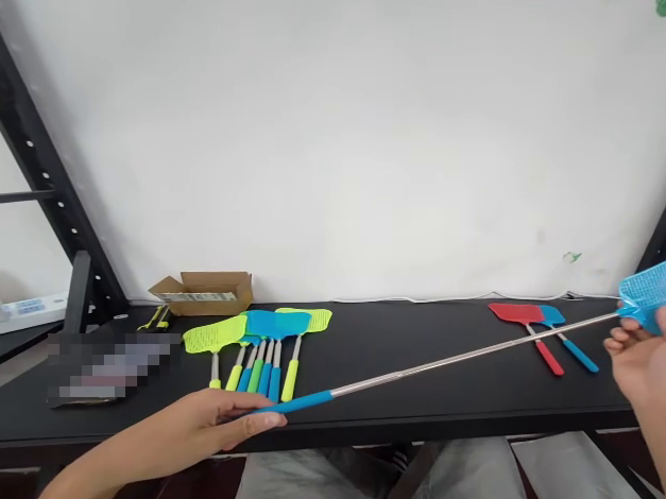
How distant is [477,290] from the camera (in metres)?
0.718

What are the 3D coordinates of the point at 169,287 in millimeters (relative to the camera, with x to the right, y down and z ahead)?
(-326, 112, 768)

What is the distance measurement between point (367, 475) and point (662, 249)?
0.976 m

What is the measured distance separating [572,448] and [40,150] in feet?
5.048

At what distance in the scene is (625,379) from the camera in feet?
0.895

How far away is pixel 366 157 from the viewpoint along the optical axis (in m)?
0.672

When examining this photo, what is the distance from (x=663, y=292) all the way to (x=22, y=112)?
918 millimetres

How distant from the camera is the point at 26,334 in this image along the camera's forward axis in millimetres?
647

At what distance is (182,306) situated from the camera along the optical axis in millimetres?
696

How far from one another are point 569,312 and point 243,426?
75.4cm

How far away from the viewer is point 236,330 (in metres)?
0.599

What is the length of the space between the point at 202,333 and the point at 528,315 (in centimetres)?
61.0

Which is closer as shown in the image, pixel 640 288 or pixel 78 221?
pixel 640 288

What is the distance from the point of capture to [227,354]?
535 mm

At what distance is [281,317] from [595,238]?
2.298ft

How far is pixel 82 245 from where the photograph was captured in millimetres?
730

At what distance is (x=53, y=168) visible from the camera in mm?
689

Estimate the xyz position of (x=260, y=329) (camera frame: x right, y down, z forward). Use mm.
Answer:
(-122, 186, 602)

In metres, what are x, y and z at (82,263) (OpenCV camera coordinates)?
(-0.446, 0.044, 0.726)
